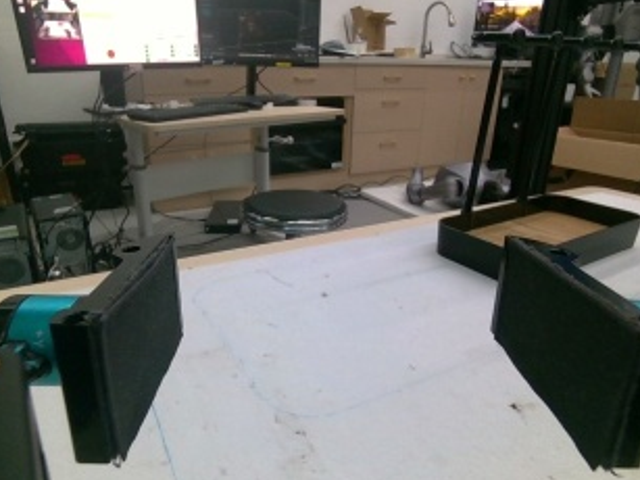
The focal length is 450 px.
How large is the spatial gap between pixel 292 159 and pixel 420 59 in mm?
1013

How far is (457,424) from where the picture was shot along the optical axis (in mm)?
234

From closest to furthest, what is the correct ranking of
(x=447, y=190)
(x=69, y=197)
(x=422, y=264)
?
(x=422, y=264), (x=69, y=197), (x=447, y=190)

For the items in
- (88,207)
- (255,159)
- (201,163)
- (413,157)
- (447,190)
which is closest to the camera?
(201,163)

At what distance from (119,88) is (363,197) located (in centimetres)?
160.9

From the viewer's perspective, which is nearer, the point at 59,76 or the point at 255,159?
the point at 255,159

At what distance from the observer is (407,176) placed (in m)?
3.094

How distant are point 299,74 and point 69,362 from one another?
2.617m

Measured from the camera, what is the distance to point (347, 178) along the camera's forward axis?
2.898 metres

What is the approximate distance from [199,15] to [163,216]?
1.173 metres

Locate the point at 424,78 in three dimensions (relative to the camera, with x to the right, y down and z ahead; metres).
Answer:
(0.655, -1.025, 2.908)

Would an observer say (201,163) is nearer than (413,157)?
Yes

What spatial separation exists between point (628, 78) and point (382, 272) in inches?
141.52

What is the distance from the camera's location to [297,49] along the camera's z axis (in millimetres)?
1888

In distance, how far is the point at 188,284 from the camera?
1.213ft

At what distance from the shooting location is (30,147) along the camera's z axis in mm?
2124

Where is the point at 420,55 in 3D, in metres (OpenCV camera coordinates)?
(0.694, -1.290, 3.204)

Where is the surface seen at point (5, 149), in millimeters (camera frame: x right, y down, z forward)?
(-1605, -463, 2205)

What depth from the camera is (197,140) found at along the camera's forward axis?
2.134 meters

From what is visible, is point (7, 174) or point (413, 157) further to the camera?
point (413, 157)

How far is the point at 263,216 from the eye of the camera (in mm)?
1239

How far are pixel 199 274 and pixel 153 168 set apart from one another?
4.804ft

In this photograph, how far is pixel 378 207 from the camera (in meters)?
2.663
